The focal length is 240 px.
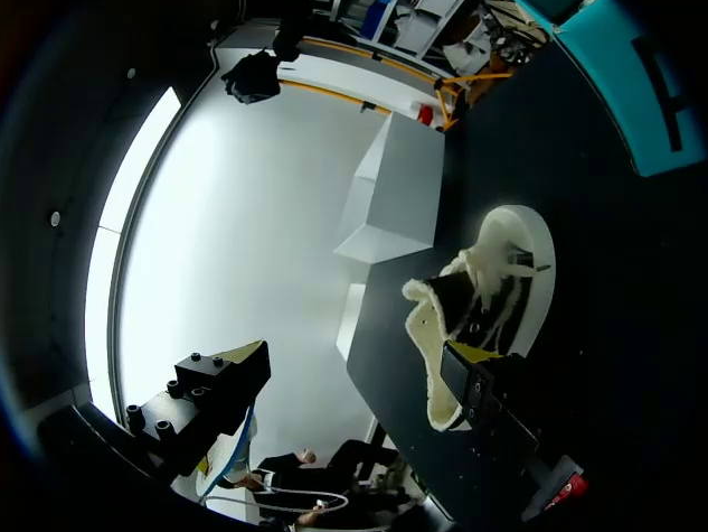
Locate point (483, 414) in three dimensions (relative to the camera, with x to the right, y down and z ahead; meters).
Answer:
(0.045, 0.052, 0.061)

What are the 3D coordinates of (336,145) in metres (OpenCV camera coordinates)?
(-0.142, -0.937, 1.666)

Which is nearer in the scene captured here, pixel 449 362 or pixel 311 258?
pixel 449 362

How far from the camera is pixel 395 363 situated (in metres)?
0.450

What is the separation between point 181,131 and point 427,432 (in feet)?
8.136

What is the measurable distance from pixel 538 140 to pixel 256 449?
2327 mm

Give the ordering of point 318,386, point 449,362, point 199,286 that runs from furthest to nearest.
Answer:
1. point 318,386
2. point 199,286
3. point 449,362

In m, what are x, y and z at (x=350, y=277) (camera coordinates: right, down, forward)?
(-0.024, 0.077, 1.647)

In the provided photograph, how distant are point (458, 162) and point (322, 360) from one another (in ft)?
5.016

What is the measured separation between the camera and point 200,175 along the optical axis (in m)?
1.447

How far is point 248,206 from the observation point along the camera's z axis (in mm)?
1518

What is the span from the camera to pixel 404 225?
0.425 meters

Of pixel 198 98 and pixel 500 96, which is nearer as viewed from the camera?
pixel 500 96

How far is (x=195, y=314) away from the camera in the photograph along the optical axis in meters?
1.382

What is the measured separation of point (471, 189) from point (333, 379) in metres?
1.612

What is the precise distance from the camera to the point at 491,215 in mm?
214

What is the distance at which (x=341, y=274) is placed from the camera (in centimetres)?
163.5

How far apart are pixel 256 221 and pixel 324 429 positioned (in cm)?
167.2

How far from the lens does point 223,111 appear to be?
4.958 feet

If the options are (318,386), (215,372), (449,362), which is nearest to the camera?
(215,372)

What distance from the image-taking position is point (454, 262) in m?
0.224

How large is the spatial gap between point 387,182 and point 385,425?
1.575 ft

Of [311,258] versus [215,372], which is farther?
[311,258]
